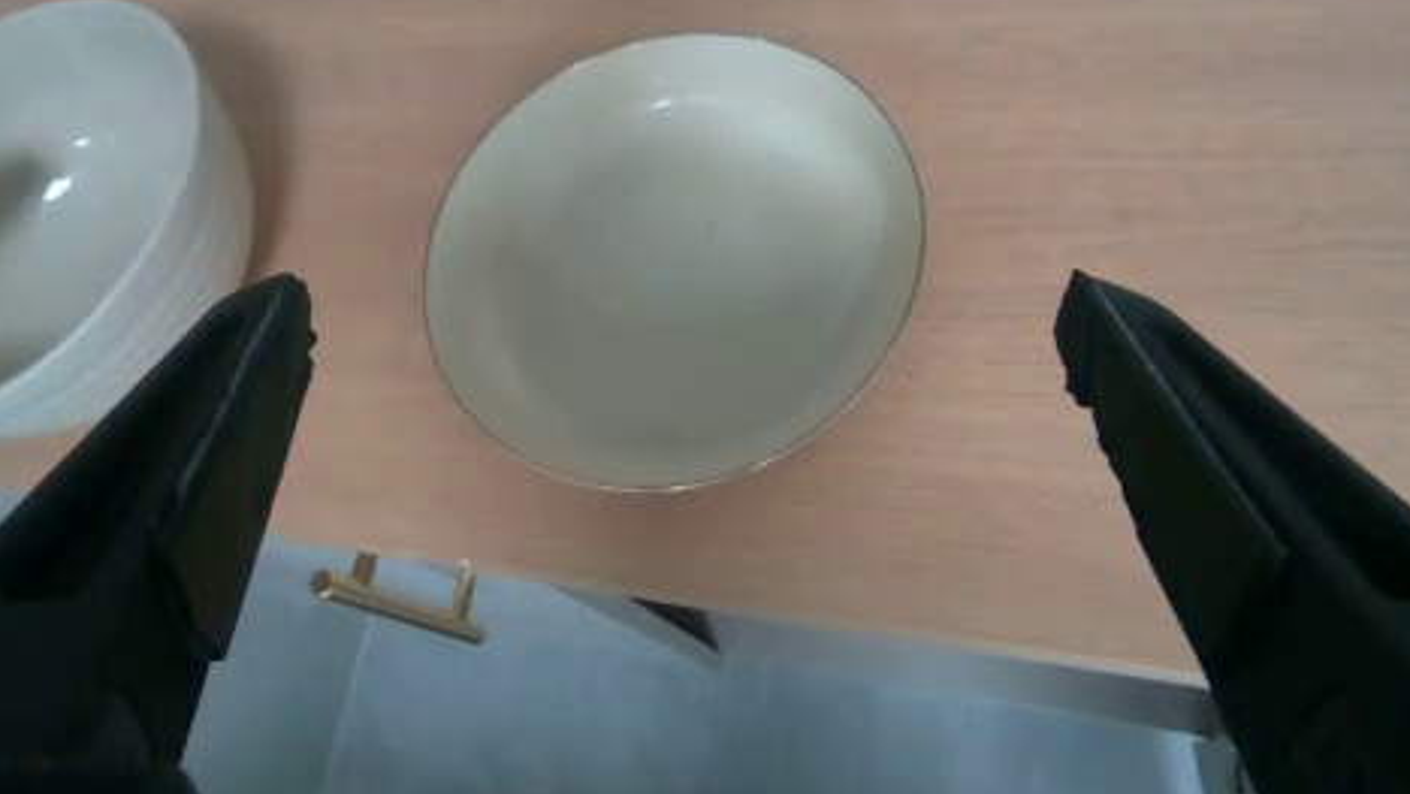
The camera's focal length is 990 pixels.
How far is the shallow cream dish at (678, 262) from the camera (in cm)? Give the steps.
Real size ≈ 14.6 cm
Edges: (427, 262), (919, 262)
Size in the image = 919 − 427 = 492 px
Distance = focal length × real size ÷ size in the image = 990 × 14.6 ÷ 492 = 29.4 cm
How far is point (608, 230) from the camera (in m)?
0.32
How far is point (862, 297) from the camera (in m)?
0.28
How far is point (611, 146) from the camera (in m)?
0.33
